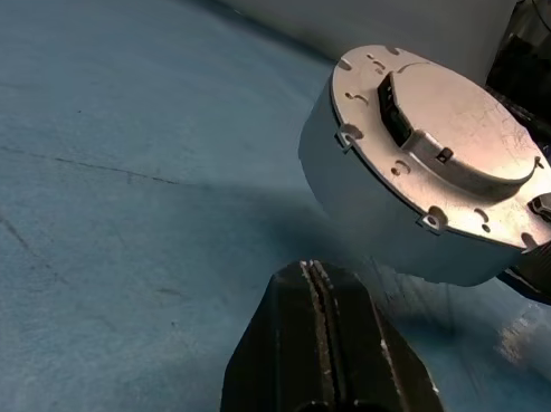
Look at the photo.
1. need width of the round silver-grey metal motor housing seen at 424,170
8.3 cm
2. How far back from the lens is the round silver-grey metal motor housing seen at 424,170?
13.1 cm
